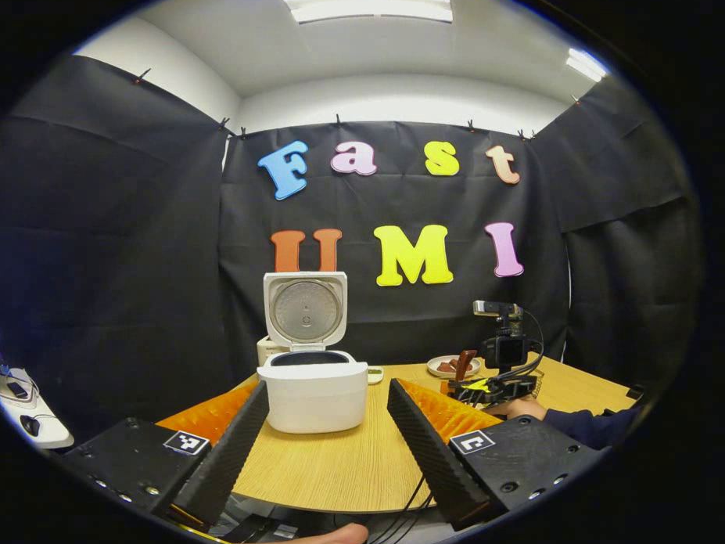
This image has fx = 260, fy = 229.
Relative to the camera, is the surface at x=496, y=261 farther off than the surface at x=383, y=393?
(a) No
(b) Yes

b

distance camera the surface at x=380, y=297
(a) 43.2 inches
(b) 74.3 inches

a

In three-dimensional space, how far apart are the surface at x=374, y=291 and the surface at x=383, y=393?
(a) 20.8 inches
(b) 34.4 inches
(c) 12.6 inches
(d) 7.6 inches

a

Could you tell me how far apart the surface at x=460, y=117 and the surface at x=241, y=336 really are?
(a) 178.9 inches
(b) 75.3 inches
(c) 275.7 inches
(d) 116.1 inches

b

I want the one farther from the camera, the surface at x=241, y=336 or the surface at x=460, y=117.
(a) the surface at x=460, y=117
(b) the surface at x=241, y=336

a

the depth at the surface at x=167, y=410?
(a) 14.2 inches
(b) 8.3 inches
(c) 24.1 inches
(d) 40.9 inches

c

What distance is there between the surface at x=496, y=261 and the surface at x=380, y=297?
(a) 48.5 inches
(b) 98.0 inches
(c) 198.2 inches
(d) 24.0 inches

d

